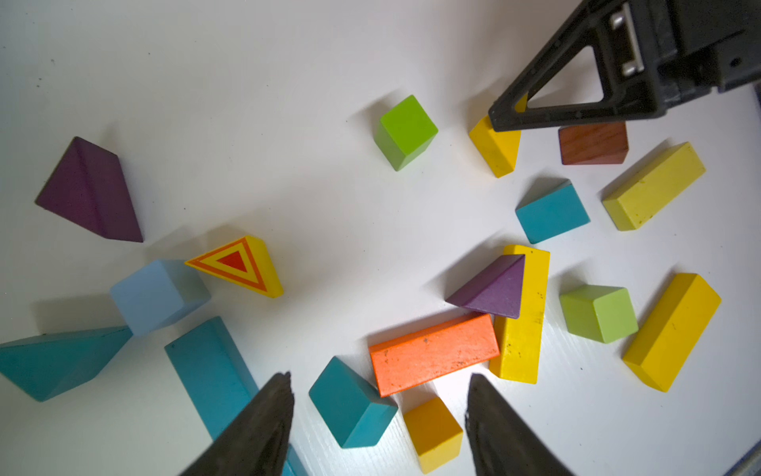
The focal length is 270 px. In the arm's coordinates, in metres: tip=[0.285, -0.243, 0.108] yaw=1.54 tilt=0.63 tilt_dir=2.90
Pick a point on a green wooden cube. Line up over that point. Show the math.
Green wooden cube: pixel (405, 131)
Where the gripper would land: (360, 333)
Error right in the image ≈ 0.026 m
Error up in the image ≈ 0.126 m
Image right, in the arm's axes = (cos(yaw), sin(yaw)) = (cos(1.54), sin(1.54)) = (0.031, 1.000)
Image up, in the arm's axes = (-sin(yaw), cos(yaw)) = (-1.000, 0.031)
Move = error right * image right + error up * image up = 0.026 * (0.031, 1.000) + 0.126 * (-1.000, 0.031) = (-0.125, 0.030) m
Goal = tip + move = (0.285, -0.243) + (-0.125, 0.030) = (0.160, -0.213) m
Length of the move = sqrt((-0.125)^2 + 0.030^2) = 0.129 m
Lined up before the move (within 0.02 m)? 0.129 >= 0.02, so no
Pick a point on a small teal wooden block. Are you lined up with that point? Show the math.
Small teal wooden block: pixel (349, 403)
Where the gripper would land: (360, 333)
Error right in the image ≈ -0.008 m
Error up in the image ≈ -0.036 m
Image right, in the arm's axes = (cos(yaw), sin(yaw)) = (cos(1.54), sin(1.54)) = (0.031, 1.000)
Image up, in the arm's axes = (-sin(yaw), cos(yaw)) = (-1.000, 0.031)
Move = error right * image right + error up * image up = -0.008 * (0.031, 1.000) + (-0.036) * (-1.000, 0.031) = (0.036, -0.009) m
Goal = tip + move = (0.285, -0.243) + (0.036, -0.009) = (0.321, -0.252) m
Length of the move = sqrt(0.036^2 + (-0.009)^2) = 0.037 m
Lined up (within 0.02 m)? 0.037 >= 0.02, so no
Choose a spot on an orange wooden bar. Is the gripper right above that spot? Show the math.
Orange wooden bar: pixel (433, 354)
Where the gripper would land: (360, 333)
Error right in the image ≈ 0.048 m
Error up in the image ≈ -0.012 m
Image right, in the arm's axes = (cos(yaw), sin(yaw)) = (cos(1.54), sin(1.54)) = (0.031, 1.000)
Image up, in the arm's axes = (-sin(yaw), cos(yaw)) = (-1.000, 0.031)
Move = error right * image right + error up * image up = 0.048 * (0.031, 1.000) + (-0.012) * (-1.000, 0.031) = (0.013, 0.048) m
Goal = tip + move = (0.285, -0.243) + (0.013, 0.048) = (0.298, -0.195) m
Length of the move = sqrt(0.013^2 + 0.048^2) = 0.050 m
Lined up (within 0.02 m)? 0.050 >= 0.02, so no
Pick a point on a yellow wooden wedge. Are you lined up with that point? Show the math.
Yellow wooden wedge: pixel (494, 151)
Where the gripper would land: (360, 333)
Error right in the image ≈ 0.098 m
Error up in the image ≈ 0.124 m
Image right, in the arm's axes = (cos(yaw), sin(yaw)) = (cos(1.54), sin(1.54)) = (0.031, 1.000)
Image up, in the arm's axes = (-sin(yaw), cos(yaw)) = (-1.000, 0.031)
Move = error right * image right + error up * image up = 0.098 * (0.031, 1.000) + 0.124 * (-1.000, 0.031) = (-0.121, 0.102) m
Goal = tip + move = (0.285, -0.243) + (-0.121, 0.102) = (0.164, -0.141) m
Length of the move = sqrt((-0.121)^2 + 0.102^2) = 0.158 m
Lined up (within 0.02 m)? 0.158 >= 0.02, so no
